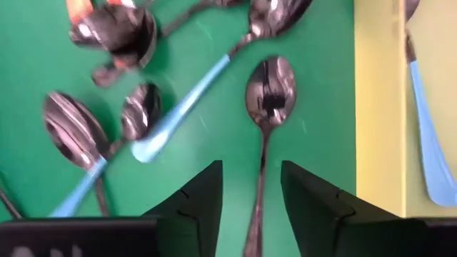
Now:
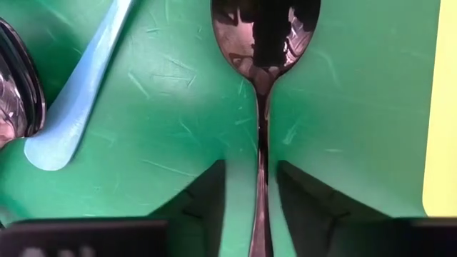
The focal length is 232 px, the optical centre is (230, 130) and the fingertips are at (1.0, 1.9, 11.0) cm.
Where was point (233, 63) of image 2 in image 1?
[252, 117]
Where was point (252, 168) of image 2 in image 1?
[254, 176]
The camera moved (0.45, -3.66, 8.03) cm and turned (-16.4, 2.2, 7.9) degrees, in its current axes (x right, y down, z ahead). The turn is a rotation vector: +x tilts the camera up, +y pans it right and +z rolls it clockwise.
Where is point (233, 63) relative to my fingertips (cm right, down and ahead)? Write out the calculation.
Match in image 1: (252, 117)
Lens distortion: small
Corrected for the turn = (252, 117) rotated by (16.4, -2.2, -7.9) degrees = (237, 45)
Disparity in y = 45 - 63 = -18 px
Pixels from centre = 45 - 130 = -85 px
Depth = (focal length * move down - pixels from centre * move ahead) / disparity = (232 * (-3.66) - (-85) * 8.03) / (-18) = (-849.12 - (-682.55)) / (-18) = -166.57 / (-18) = 9.3 cm
Right of the camera = (x - centre x) * depth / focal length = (233 - 230) * 9.3 / 232 = 0.1 cm
Down from the camera = (y - centre y) * depth / focal length = (63 - 130) * 9.3 / 232 = -2.7 cm
Offset = (right, down, depth) - fingertips = (0.1, -2.7, 9.3) - (1.0, 1.9, 11.0) = (-0.9, -4.6, -1.7) cm
If I closed now, would that point be between the fingertips? no
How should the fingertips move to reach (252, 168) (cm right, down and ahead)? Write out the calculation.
Match in image 1: (254, 176)
Lens distortion: small
Corrected for the turn = (254, 176) rotated by (16.4, -2.2, -7.9) degrees = (246, 106)
Disparity in y = 106 - 168 = -62 px
Pixels from centre = 106 - 130 = -24 px
Depth = (focal length * move down - pixels from centre * move ahead) / disparity = (232 * (-3.66) - (-24) * 8.03) / (-62) = (-849.12 - (-192.72)) / (-62) = -656.4 / (-62) = 10.6 cm
Right of the camera = (x - centre x) * depth / focal length = (252 - 230) * 10.6 / 232 = 1.0 cm
Down from the camera = (y - centre y) * depth / focal length = (168 - 130) * 10.6 / 232 = 1.7 cm
Offset = (right, down, depth) - fingertips = (1.0, 1.7, 10.6) - (1.0, 1.9, 11.0) = (0.0, -0.2, -0.4) cm
If I closed now, would that point be between the fingertips? yes
